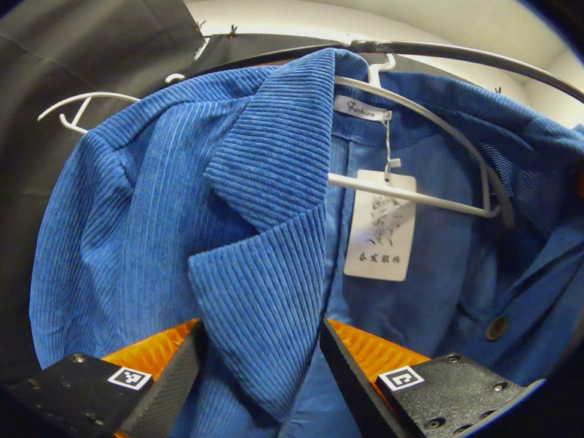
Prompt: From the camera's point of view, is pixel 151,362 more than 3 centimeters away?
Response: yes

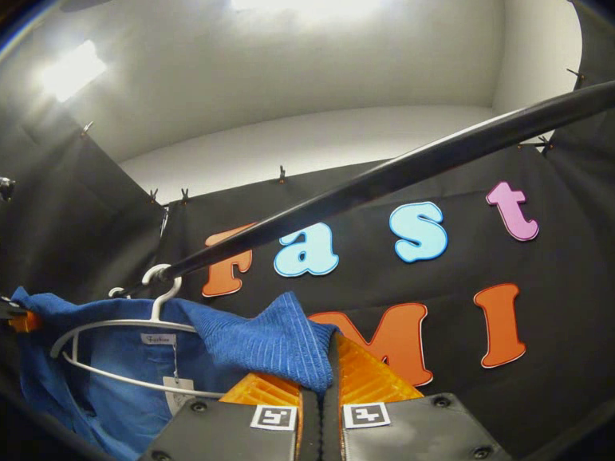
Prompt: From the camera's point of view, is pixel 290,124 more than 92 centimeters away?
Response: yes

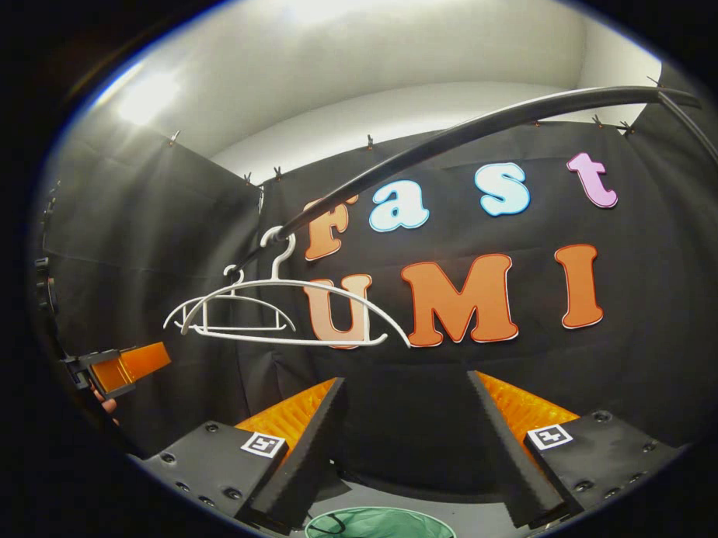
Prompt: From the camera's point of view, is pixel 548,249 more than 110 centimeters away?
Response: no

